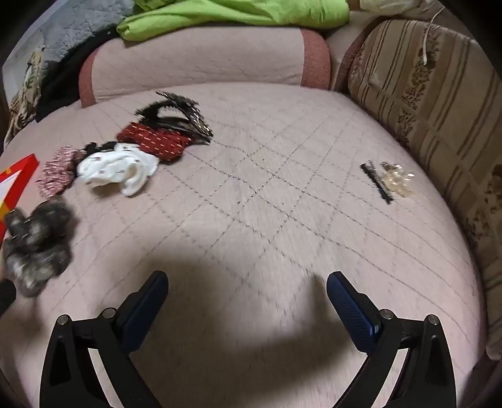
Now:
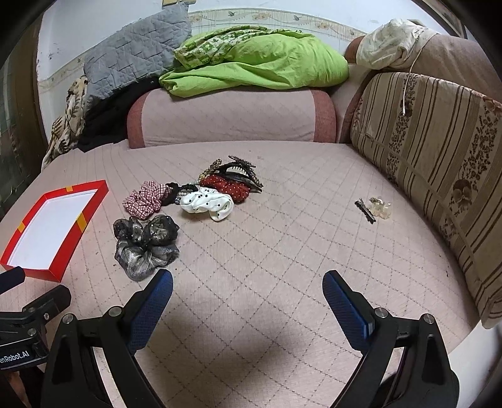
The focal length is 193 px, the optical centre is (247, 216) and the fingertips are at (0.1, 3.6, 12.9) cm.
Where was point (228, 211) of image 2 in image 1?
[139, 180]
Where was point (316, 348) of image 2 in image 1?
out of view
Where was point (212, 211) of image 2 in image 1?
[116, 182]
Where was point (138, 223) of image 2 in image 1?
[20, 218]
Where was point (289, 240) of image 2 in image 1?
[241, 233]
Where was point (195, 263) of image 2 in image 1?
[87, 274]
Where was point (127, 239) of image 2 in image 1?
[11, 242]
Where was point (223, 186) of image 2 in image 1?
[146, 138]
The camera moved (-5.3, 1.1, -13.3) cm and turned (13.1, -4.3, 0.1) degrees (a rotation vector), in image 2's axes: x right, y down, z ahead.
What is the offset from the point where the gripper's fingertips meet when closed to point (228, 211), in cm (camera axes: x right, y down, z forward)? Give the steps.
Same point in image 1: (139, 180)
Lens distortion: too large to triangulate
Estimated depth: about 28.8 cm
Right of the camera = (x - centre x) * depth / focal length = (228 - 247) * 28.8 / 193 = -2.8 cm
Down from the camera = (y - centre y) * depth / focal length = (211 - 216) * 28.8 / 193 = -0.7 cm
Offset = (right, down, depth) - fingertips = (-2.8, -0.7, 28.8) - (0.1, 3.6, 12.9) = (-2.9, -4.3, 15.9) cm
Between the fingers? no
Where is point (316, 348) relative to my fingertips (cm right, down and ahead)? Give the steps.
Same point in image 1: out of view, so can't triangulate
Estimated depth: about 15.4 cm
Right of the camera: about 7.0 cm
Down from the camera: about 13.5 cm
Offset = (right, down, depth) - fingertips = (7.0, 13.5, 15.4) - (0.1, 3.6, 12.9) = (6.9, 9.9, 2.5) cm
Between the fingers? no
